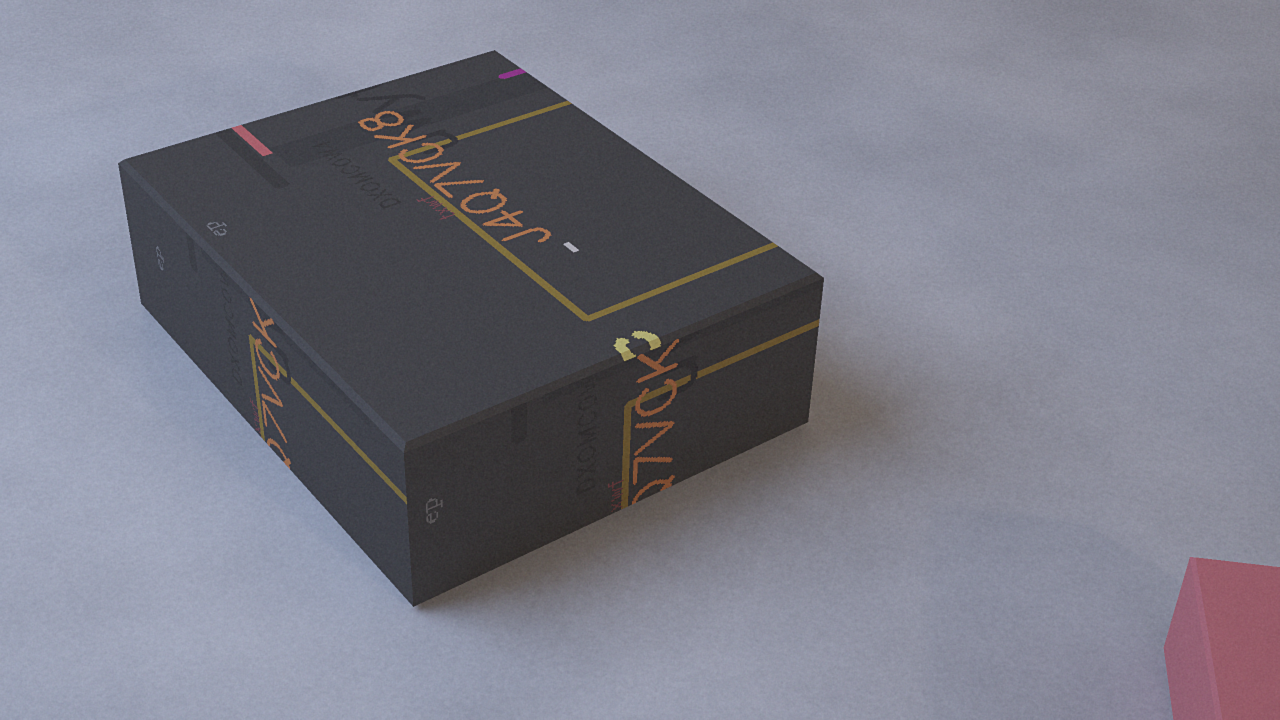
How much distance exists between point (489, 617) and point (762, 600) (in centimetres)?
3.6

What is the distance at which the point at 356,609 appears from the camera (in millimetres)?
229

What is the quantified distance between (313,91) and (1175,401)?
0.172 metres

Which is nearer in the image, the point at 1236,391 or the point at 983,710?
the point at 983,710

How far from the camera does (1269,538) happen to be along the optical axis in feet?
0.806

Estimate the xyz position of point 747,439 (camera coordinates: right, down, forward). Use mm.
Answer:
(15, 11, 255)

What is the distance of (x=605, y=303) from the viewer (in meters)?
0.239

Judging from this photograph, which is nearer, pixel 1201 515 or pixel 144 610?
pixel 144 610

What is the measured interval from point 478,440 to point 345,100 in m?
0.085

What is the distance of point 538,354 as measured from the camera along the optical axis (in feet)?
0.751

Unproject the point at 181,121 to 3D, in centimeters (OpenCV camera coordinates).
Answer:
(-8.6, -4.5, 33.1)

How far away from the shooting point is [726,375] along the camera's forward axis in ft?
0.802

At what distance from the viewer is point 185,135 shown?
0.327m

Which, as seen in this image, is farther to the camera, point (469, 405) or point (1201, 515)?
point (1201, 515)

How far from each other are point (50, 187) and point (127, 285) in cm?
3.6

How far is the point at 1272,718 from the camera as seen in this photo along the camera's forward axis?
196 mm

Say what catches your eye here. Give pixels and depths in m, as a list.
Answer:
- box (469, 312): 0.236 m

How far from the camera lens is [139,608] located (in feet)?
0.748
